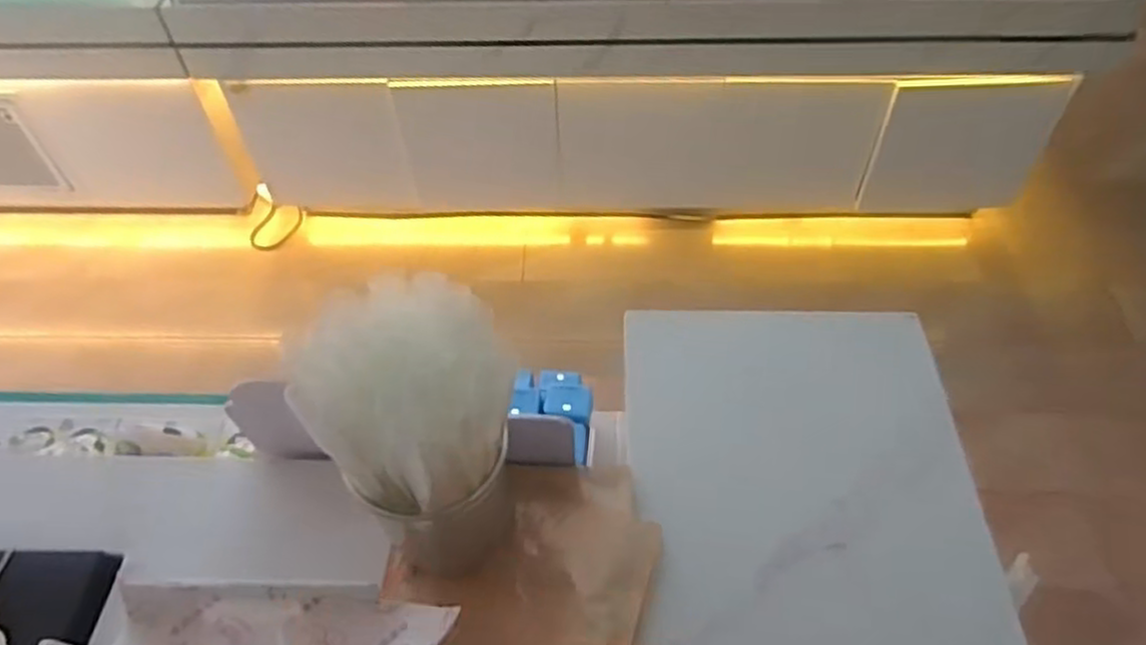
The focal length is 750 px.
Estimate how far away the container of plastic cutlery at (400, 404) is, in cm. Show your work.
Edge pixels: (423, 272), (423, 571)
Physical size ≈ 21.7 cm
Size in the image = 571 - 272 = 299 px
Depth = focal length · physical size / size in the image = 750 · 21.7 / 299 = 54.4 cm
